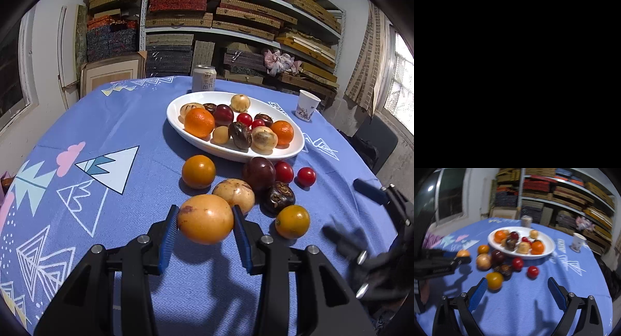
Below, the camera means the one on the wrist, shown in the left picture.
> Would you mind estimating how wide the yellow-orange fruit at pixel (205, 219) is?
A: 14.9 cm B: 29.1 cm C: 7.6 cm D: 3.9 cm
D
> Give an estimate of the distance between the yellow-orange fruit at pixel (205, 219) and the dark plum at pixel (258, 172).
A: 13.0 cm B: 8.8 cm
B
> Can you measure the dark brown fruit at pixel (280, 197) to the can at pixel (204, 78)?
A: 16.0 cm B: 77.2 cm C: 35.1 cm
C
> What is the distance between the camera and the blue tablecloth at pixel (109, 124)?
A: 18.5 cm B: 27.6 cm C: 41.1 cm D: 61.4 cm
B
